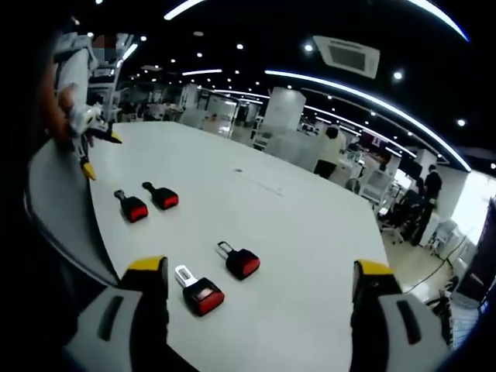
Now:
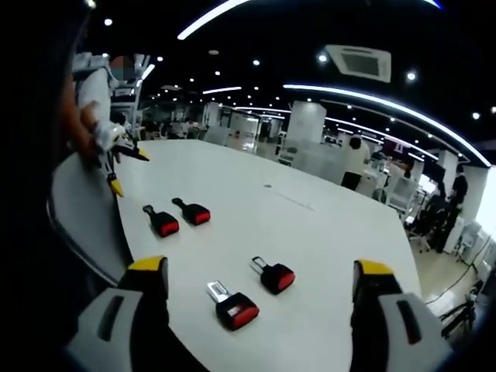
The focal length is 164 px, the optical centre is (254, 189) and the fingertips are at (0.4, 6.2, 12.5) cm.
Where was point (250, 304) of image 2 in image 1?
[216, 289]
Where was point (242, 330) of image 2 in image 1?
[209, 316]
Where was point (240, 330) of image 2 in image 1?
[207, 316]
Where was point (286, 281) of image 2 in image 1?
[251, 267]
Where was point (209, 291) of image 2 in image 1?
[176, 275]
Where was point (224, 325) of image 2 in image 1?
[192, 311]
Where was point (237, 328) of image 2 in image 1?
[204, 314]
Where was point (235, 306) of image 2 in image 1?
[201, 291]
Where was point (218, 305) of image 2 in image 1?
[185, 290]
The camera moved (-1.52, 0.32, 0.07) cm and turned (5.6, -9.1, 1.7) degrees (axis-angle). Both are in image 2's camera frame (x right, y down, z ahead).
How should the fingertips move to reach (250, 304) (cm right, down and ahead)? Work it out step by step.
Same point in image 1: (216, 289)
Lens distortion: too large to triangulate
Estimated depth ≈ 19.3 cm
Right of the camera ≈ -0.5 cm
Down from the camera ≈ 16.4 cm
From the fingertips = (right, down, depth) - fingertips = (-0.5, 16.4, 19.3) - (0.4, 6.2, 12.5) = (-0.9, 10.2, 6.8) cm
Between the fingers? no
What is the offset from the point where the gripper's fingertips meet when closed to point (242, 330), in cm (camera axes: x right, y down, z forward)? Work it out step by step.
Same point in image 1: (209, 316)
Lens distortion: too large to triangulate
Estimated depth ≈ 16.9 cm
Right of the camera ≈ -1.6 cm
Down from the camera ≈ 20.1 cm
From the fingertips = (right, down, depth) - fingertips = (-1.6, 20.1, 16.9) - (0.4, 6.2, 12.5) = (-2.0, 13.9, 4.4) cm
Between the fingers? no
